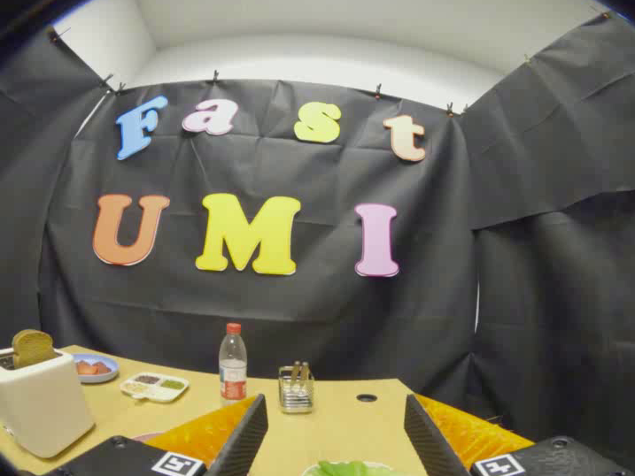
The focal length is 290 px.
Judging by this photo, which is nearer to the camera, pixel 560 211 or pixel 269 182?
pixel 560 211

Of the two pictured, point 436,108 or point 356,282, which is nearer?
point 356,282

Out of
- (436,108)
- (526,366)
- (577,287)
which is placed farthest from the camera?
(436,108)

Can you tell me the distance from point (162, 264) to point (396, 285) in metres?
0.893

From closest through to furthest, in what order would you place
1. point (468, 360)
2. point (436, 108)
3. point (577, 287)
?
1. point (577, 287)
2. point (468, 360)
3. point (436, 108)

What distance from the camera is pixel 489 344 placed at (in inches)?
33.88

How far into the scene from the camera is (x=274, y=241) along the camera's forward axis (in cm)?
103.3

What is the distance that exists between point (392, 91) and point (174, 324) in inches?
62.51

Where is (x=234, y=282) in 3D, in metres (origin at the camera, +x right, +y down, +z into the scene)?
(-0.298, 0.174, 0.974)

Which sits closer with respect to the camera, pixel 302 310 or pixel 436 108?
pixel 302 310

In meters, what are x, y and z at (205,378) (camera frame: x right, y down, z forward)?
(-0.363, 0.481, 0.734)

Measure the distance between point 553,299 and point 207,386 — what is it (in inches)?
42.30

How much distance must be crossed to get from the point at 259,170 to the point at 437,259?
812 mm

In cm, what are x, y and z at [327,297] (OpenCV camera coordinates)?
(3.3, 24.4, 100.1)

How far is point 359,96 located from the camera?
49.27 inches

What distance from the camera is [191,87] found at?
1.133m

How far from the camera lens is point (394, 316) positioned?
3.343ft

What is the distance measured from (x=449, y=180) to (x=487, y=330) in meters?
0.755

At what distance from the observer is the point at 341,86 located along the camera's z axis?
4.106 ft

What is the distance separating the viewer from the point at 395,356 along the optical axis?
977mm

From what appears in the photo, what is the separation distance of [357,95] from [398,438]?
153.1 centimetres

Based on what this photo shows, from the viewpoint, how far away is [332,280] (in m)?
1.018

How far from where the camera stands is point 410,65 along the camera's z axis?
4.569 ft
